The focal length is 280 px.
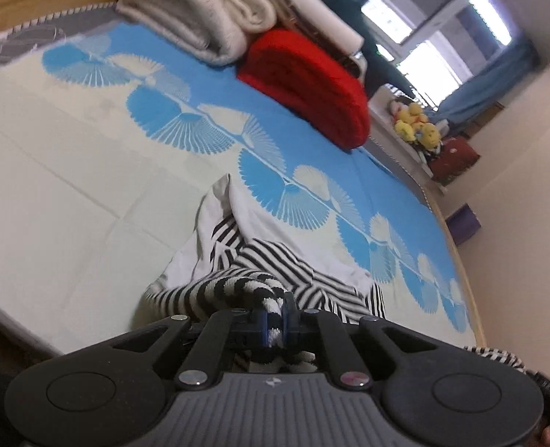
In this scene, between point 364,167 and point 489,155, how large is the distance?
3.847ft

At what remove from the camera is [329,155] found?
0.933m

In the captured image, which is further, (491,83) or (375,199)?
(491,83)

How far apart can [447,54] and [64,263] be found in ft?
9.143

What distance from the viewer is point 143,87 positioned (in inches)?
20.13

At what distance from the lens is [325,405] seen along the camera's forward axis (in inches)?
1.95

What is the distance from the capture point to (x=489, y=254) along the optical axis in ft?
4.468

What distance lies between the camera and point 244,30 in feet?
2.523

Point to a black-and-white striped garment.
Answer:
[268,272]

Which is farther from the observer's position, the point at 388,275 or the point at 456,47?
the point at 456,47

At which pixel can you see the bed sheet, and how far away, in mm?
[79, 176], 321 mm

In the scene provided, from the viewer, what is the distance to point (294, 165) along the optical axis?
72.3cm

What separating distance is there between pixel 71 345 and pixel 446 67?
282.4 centimetres

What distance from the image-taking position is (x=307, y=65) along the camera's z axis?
0.803 meters

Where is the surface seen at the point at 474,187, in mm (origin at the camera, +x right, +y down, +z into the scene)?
(1395, -259, 1555)

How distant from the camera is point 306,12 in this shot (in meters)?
0.762

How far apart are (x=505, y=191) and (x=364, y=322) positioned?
2048mm

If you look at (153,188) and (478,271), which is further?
(478,271)

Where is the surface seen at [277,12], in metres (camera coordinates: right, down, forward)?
(0.008, -0.746, 0.766)
